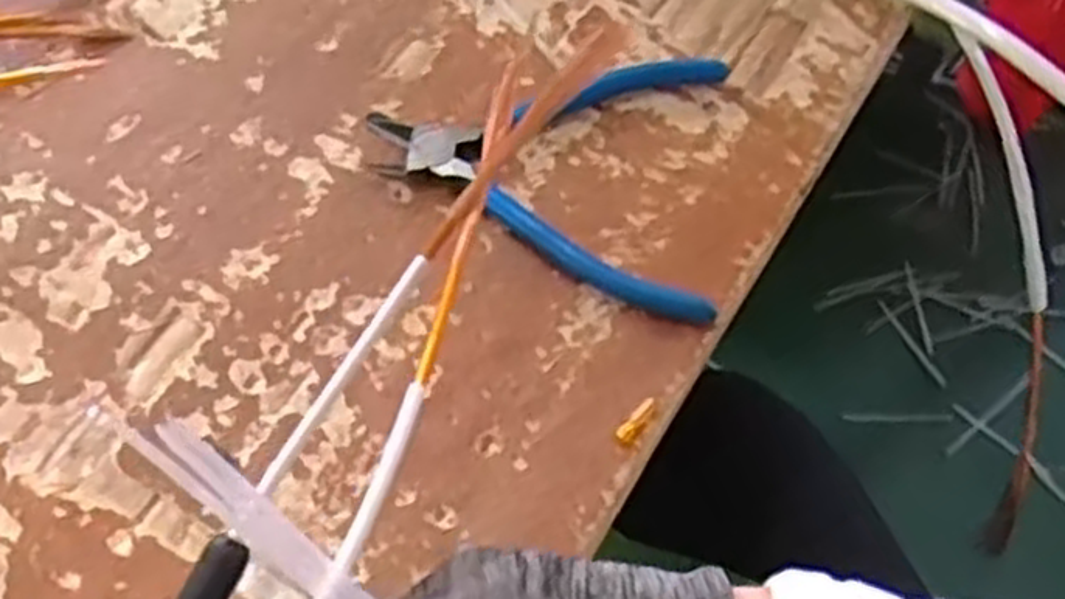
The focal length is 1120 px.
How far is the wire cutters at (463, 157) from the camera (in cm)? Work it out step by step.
Opposite edges: (367, 114), (715, 319)
Real span: about 16.2 cm
Apparent span = sqrt((715 - 367)^2 + (319 - 114)^2) = 404 px
Depth = focal length * real span / apparent span = 1120 * 16.2 / 404 = 44.9 cm
